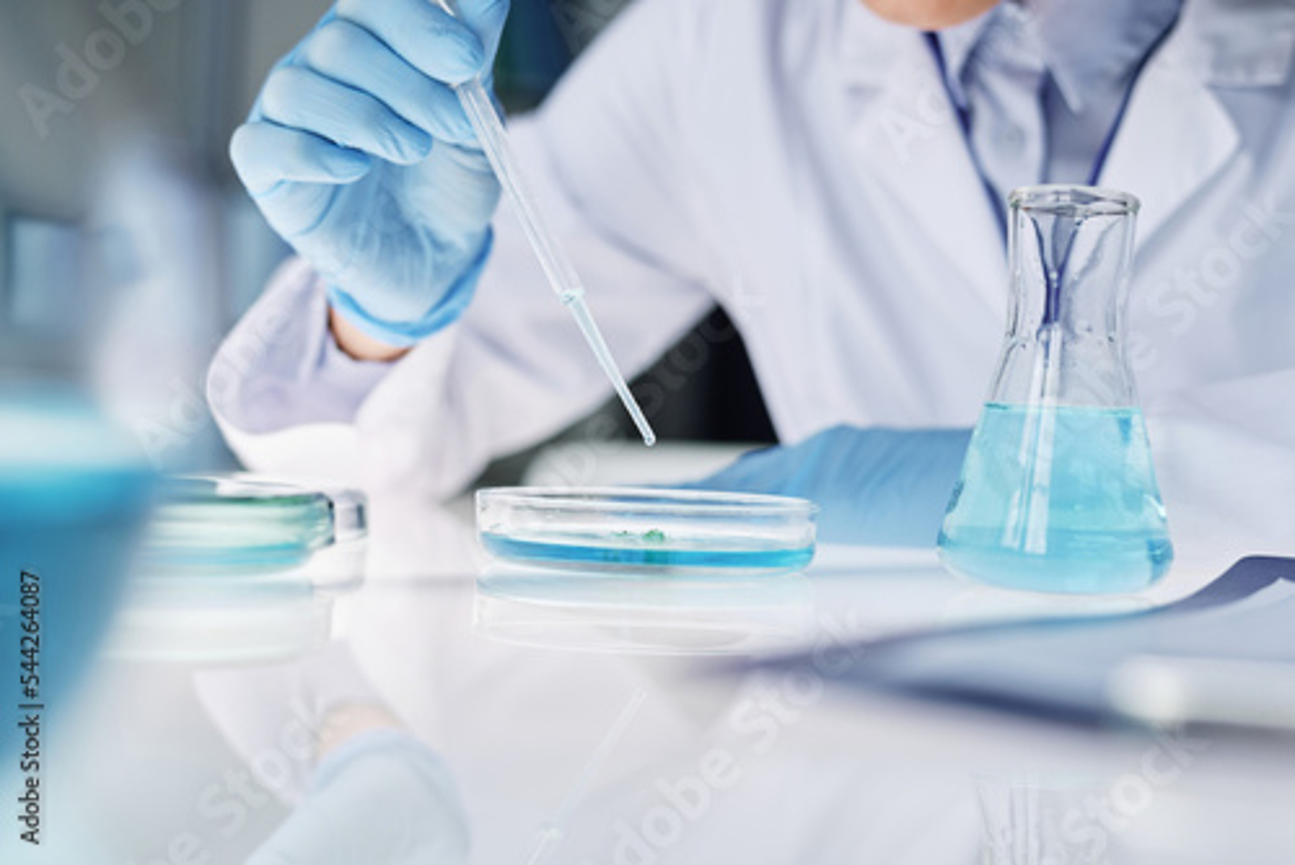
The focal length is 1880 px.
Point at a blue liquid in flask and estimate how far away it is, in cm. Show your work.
Position in the image: (1058, 503)
Edges: (954, 495), (1164, 511)
Size in the image = sqrt((1164 - 954)^2 + (511 - 495)^2) = 211 px
Physical size: about 5.8 cm
Depth = focal length * physical size / size in the image = 1880 * 5.8 / 211 = 51.7 cm
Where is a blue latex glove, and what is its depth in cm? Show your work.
Position in the image: (861, 480)
Edges: (692, 485), (954, 483)
Size in the image = sqrt((954 - 692)^2 + (485 - 483)^2) = 262 px
Physical size: about 9.4 cm
Depth = focal length * physical size / size in the image = 1880 * 9.4 / 262 = 67.5 cm
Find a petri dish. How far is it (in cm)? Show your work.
Position in the image: (646, 529)
Edges: (477, 524), (814, 537)
Size in the image = sqrt((814 - 477)^2 + (537 - 524)^2) = 337 px
Physical size: about 9.5 cm
Depth = focal length * physical size / size in the image = 1880 * 9.5 / 337 = 53.0 cm
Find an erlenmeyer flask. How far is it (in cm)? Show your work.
Position in the image: (1060, 415)
Edges: (1055, 586), (1076, 187)
Size in the image = sqrt((1076 - 1055)^2 + (586 - 187)^2) = 400 px
Physical size: about 11.2 cm
Depth = focal length * physical size / size in the image = 1880 * 11.2 / 400 = 52.6 cm
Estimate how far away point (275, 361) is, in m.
0.819
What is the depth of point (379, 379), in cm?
84.3
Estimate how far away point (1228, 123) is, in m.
0.789
